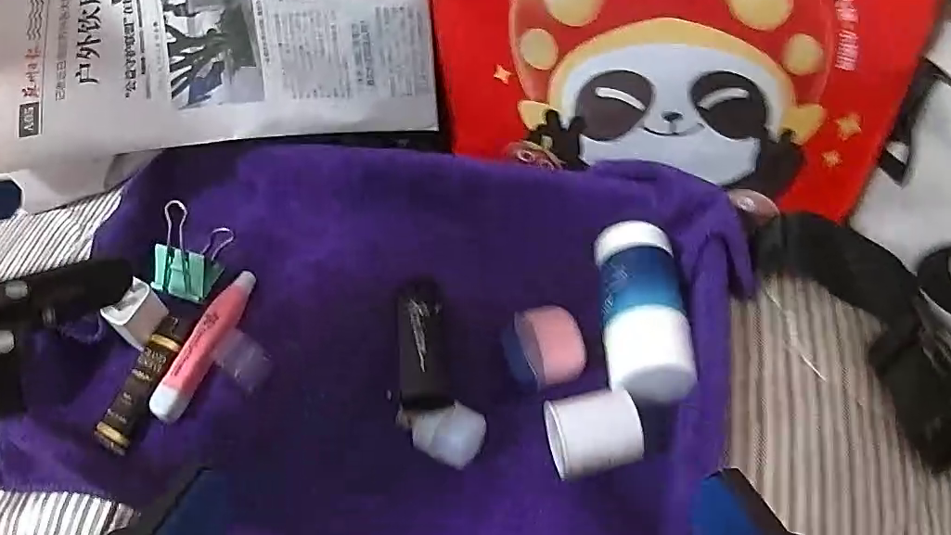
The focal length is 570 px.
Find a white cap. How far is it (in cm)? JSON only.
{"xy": [594, 435], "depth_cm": 19.8}
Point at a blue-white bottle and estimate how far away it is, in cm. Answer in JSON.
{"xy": [640, 305], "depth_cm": 22.0}
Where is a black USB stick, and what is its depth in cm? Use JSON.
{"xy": [422, 351], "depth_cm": 22.7}
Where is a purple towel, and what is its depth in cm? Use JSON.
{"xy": [357, 514], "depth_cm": 21.5}
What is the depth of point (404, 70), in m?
0.265
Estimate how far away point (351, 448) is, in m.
0.232
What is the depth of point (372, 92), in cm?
27.6
